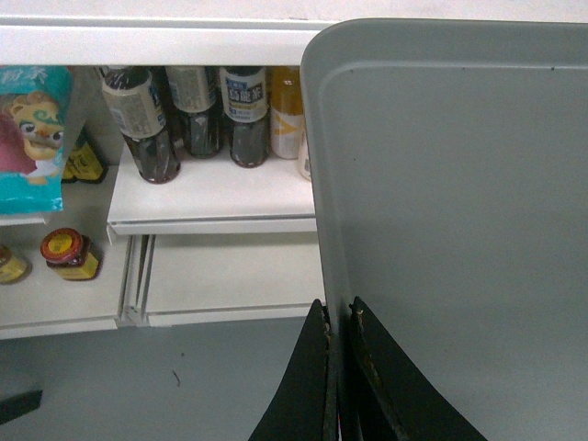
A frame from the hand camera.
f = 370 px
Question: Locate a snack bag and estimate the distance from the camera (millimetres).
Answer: x=33, y=129, 505 mm

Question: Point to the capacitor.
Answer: Not in the image

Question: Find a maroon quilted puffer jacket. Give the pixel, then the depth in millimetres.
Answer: Can't see any maroon quilted puffer jacket

